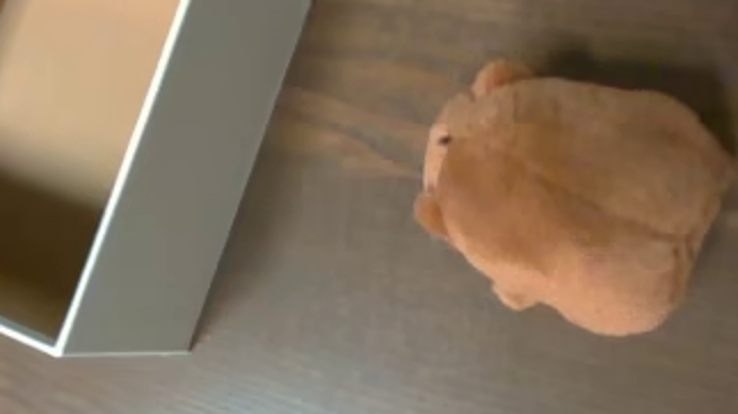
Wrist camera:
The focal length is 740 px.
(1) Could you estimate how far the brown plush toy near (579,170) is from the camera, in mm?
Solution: The camera is 244 millimeters from the brown plush toy near (579,170).
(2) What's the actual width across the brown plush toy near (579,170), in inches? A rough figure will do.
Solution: About 4 inches, judging by the image.
